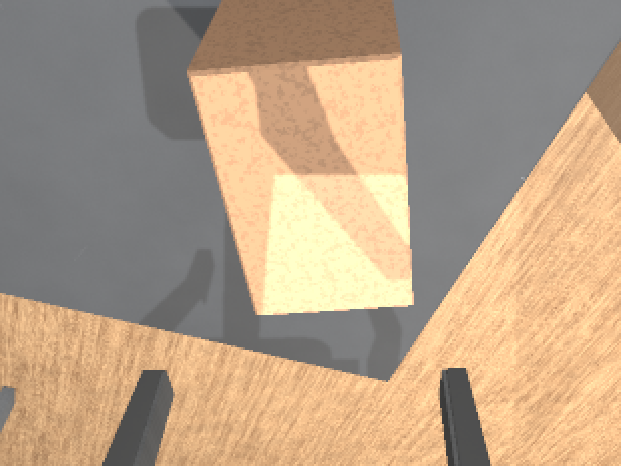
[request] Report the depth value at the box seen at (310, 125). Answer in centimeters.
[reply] Around 11.6 centimeters.
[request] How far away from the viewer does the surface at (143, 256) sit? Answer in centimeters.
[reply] I'd estimate 26.2 centimeters.
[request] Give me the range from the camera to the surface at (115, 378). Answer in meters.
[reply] Estimated at 1.911 meters.
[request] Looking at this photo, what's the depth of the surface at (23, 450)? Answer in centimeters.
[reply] Roughly 220.9 centimeters from the viewpoint.
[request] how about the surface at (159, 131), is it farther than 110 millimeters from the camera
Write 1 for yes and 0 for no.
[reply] 1
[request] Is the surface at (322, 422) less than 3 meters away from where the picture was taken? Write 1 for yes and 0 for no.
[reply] 1
